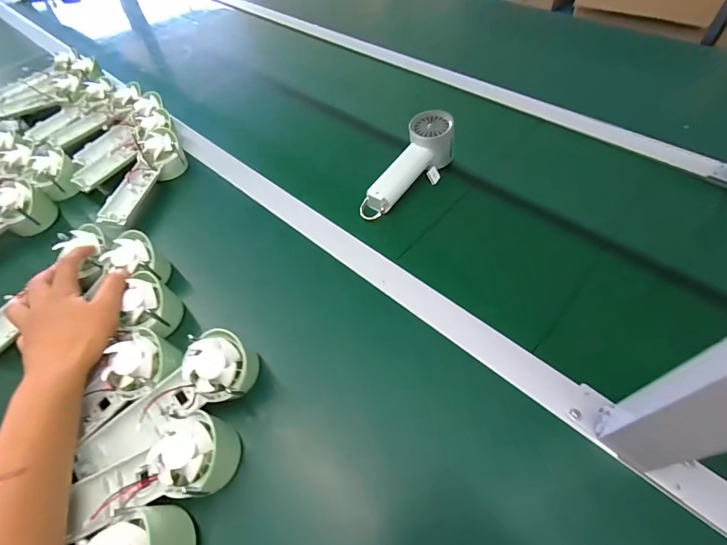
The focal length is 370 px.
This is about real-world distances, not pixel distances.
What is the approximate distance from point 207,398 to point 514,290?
36.3 centimetres

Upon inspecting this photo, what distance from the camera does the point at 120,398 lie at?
351 millimetres

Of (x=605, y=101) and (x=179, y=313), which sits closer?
(x=179, y=313)

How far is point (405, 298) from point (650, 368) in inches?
10.74

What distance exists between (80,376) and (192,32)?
1.03m

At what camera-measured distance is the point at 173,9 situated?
184.2cm

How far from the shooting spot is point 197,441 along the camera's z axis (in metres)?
0.30

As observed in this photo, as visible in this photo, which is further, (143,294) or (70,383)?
(143,294)

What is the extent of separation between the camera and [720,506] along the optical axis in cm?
29.5

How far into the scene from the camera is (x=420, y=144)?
530mm

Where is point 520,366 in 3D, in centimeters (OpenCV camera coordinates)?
(15.6, 9.4, 36.7)

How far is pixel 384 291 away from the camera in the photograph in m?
0.43

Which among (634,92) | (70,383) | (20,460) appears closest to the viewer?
(20,460)

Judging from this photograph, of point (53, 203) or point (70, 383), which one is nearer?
point (70, 383)

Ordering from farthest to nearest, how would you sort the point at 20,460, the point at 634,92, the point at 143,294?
the point at 634,92 → the point at 143,294 → the point at 20,460

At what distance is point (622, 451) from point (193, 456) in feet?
1.18

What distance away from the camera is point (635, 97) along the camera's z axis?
25.08 inches

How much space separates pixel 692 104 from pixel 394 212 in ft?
1.57

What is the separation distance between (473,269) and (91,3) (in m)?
2.75

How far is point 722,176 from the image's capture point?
1.674 feet

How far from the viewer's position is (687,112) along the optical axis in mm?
563

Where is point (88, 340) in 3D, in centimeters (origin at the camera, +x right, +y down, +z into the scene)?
(-24.9, 6.2, 33.2)

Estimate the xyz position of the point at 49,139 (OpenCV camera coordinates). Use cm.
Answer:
(-51.2, -21.7, 60.1)
